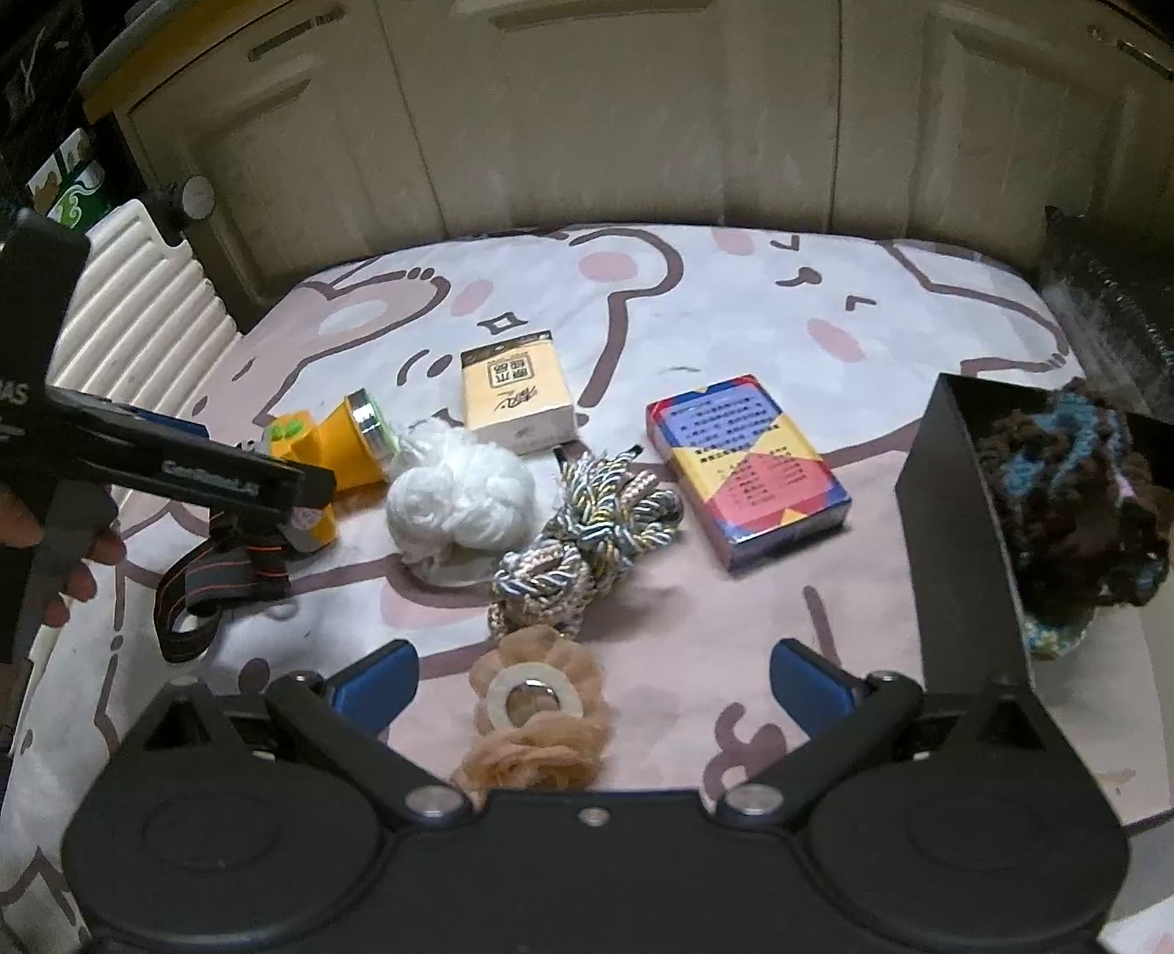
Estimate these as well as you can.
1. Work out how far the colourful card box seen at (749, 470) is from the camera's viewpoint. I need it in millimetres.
226 mm
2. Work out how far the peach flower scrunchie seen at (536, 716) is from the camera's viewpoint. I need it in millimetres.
156 mm
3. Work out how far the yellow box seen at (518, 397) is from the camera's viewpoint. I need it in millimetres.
261 mm
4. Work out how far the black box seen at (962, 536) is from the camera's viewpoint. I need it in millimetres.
159 mm
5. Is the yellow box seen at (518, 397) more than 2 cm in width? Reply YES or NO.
YES
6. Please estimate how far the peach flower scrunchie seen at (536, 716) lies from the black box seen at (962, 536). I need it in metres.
0.15 m
